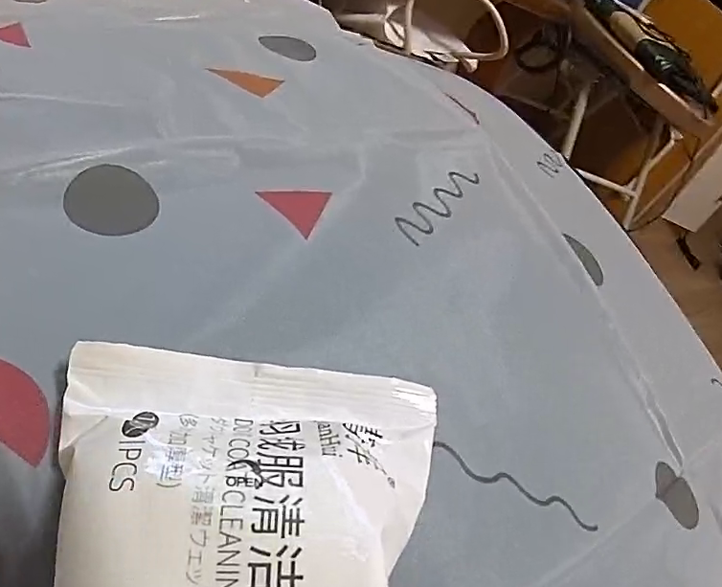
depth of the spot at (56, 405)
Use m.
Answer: 0.129
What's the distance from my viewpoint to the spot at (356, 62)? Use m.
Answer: 0.327
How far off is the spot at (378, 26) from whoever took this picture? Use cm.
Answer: 73.5
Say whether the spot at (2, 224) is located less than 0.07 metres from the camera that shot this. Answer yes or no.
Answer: no
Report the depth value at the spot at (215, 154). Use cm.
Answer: 21.8
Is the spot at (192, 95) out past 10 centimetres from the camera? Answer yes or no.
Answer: yes
